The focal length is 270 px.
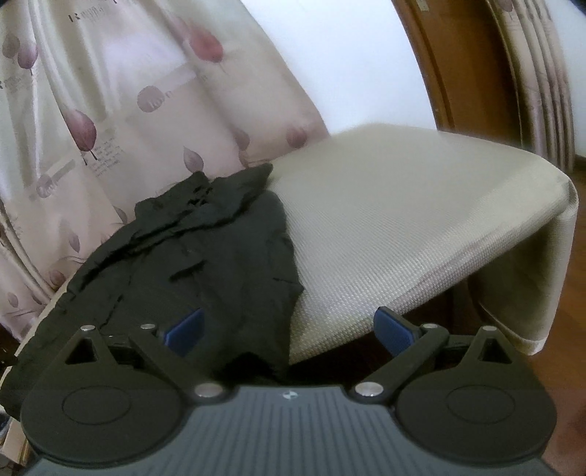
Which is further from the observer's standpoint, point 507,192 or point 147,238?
point 147,238

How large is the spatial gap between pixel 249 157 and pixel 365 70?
15.75 inches

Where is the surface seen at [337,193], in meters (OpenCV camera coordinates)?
(0.059, -0.076, 0.360)

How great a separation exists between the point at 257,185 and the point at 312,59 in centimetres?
41.3

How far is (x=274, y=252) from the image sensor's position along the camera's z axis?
0.253 meters

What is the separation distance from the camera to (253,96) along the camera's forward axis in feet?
1.868

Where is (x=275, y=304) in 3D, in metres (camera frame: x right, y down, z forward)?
(-0.013, 0.040, 0.200)

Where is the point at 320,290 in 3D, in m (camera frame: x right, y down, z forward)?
(0.022, 0.034, 0.222)

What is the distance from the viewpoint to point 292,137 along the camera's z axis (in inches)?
24.96

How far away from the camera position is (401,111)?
2.187 feet

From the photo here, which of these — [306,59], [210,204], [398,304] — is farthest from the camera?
[306,59]

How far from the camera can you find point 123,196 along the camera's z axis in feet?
2.041

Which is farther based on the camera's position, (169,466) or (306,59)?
(306,59)

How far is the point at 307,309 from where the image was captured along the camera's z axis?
0.688 feet

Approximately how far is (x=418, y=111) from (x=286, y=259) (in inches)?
27.96

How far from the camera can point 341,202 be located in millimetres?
334

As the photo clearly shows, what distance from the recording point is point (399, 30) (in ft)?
1.853

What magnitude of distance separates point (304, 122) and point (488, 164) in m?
0.456

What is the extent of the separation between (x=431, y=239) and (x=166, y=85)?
0.682 m

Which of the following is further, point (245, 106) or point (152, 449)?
point (245, 106)

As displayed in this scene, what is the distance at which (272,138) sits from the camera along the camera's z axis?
0.630 meters

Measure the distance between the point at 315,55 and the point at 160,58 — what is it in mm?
401

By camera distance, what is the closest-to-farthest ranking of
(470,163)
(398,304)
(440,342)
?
(440,342)
(398,304)
(470,163)
